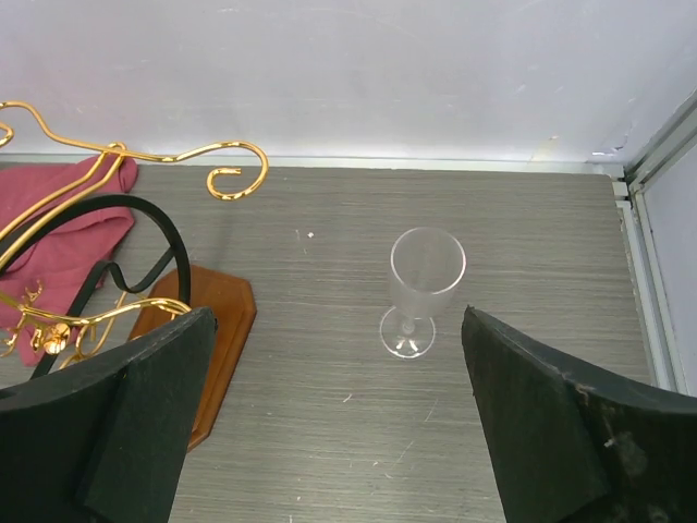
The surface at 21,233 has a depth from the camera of 25.7 centimeters.
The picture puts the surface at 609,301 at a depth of 49.8 centimeters.
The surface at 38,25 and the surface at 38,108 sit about 15.1 centimeters from each other.
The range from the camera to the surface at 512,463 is 10.7 centimeters.
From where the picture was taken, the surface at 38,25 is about 45.3 centimeters away.
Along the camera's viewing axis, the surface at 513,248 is 53.1 centimeters out.
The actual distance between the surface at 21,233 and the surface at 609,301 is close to 56.6 centimeters.
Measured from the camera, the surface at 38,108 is 57.0 centimeters away.
